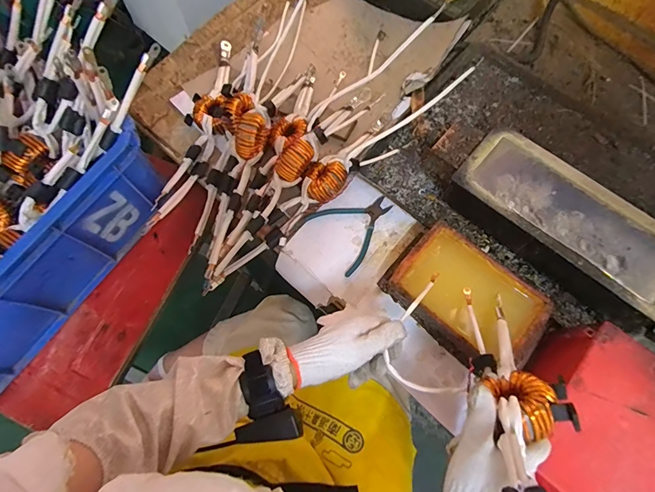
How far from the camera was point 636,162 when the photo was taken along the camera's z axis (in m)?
0.673

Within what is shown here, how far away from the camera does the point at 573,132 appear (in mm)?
699

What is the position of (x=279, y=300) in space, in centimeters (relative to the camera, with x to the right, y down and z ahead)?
(-9.9, 11.3, 76.1)

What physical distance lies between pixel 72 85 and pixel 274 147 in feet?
1.029

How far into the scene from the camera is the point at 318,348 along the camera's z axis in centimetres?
41.6

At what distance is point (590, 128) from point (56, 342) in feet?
3.441

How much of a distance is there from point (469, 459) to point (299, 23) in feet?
2.807

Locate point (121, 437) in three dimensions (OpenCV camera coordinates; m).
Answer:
(-0.184, 0.171, 0.331)

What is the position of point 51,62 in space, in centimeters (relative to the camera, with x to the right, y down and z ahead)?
(-39.6, -26.3, 53.1)

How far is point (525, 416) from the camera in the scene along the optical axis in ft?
1.171

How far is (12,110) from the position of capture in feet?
1.854

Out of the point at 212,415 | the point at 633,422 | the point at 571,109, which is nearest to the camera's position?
the point at 212,415

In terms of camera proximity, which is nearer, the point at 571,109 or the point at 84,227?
the point at 84,227

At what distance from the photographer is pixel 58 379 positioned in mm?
631

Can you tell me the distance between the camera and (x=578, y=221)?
1.806 ft

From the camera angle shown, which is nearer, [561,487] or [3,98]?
[561,487]

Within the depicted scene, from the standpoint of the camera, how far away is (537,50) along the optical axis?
780 millimetres

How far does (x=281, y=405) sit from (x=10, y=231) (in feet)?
1.525

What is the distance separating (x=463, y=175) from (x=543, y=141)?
0.826ft

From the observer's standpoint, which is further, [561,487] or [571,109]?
[571,109]

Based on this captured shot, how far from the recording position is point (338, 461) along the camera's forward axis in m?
0.509

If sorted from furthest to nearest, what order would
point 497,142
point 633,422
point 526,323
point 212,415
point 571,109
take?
point 571,109 → point 497,142 → point 526,323 → point 633,422 → point 212,415

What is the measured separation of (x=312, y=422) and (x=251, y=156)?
448 millimetres
